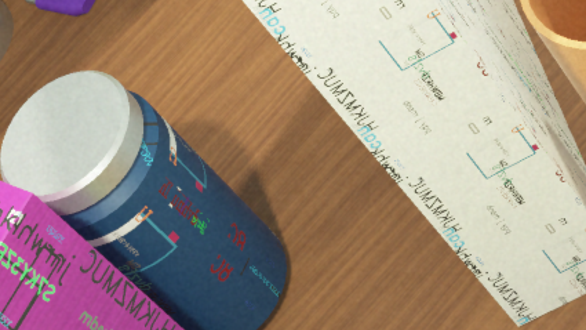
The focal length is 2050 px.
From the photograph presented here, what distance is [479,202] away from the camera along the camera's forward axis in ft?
2.534

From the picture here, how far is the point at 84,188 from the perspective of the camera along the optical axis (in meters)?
0.804

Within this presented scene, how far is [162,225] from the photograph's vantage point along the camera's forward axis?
83.1 centimetres

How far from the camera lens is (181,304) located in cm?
86.6

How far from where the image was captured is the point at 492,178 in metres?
0.764

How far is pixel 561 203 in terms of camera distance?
0.784m

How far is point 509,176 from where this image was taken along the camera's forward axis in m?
0.765

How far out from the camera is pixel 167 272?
0.849m
